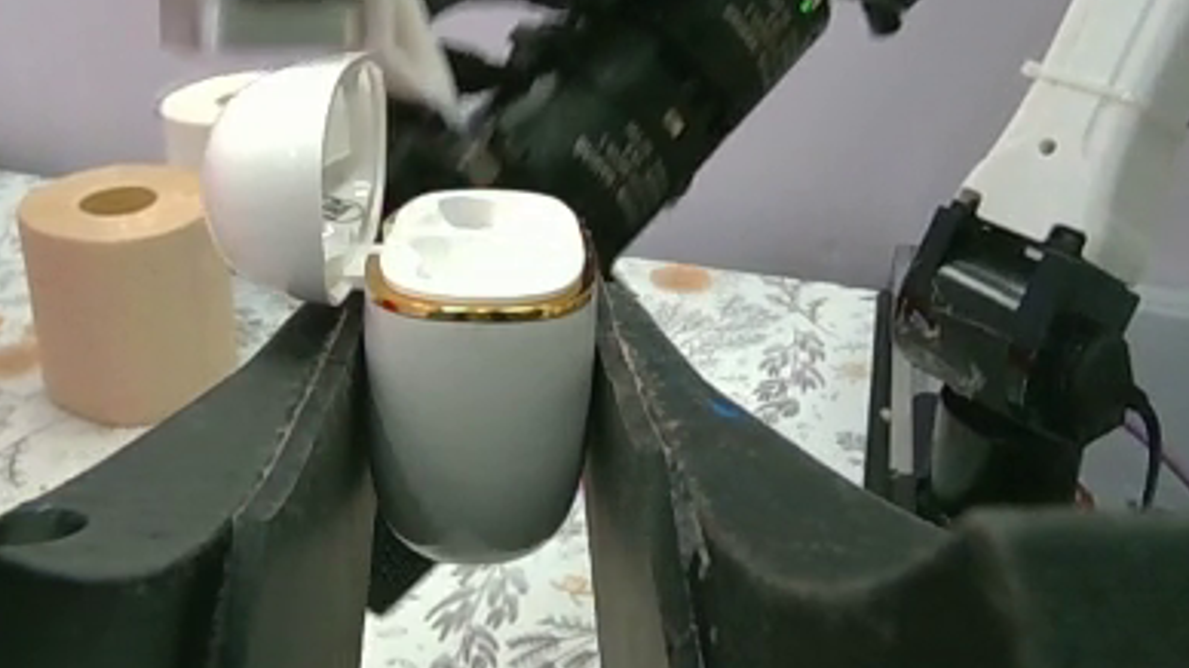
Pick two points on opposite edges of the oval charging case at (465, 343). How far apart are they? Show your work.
True size ≈ 5.0 cm
Endpoints: (296, 69), (567, 507)
Size in pixels = sqrt((567 - 296)^2 + (507 - 69)^2) = 515 px
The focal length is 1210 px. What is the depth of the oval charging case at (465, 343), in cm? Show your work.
Depth = focal length * true size / size in pixels = 1210 * 5.0 / 515 = 11.7 cm
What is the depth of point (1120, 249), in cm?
47.4
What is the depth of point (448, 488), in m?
0.112
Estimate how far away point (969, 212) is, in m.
0.495
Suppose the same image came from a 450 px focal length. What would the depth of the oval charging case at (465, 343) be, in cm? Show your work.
Depth = focal length * true size / size in pixels = 450 * 5.0 / 515 = 4.4 cm
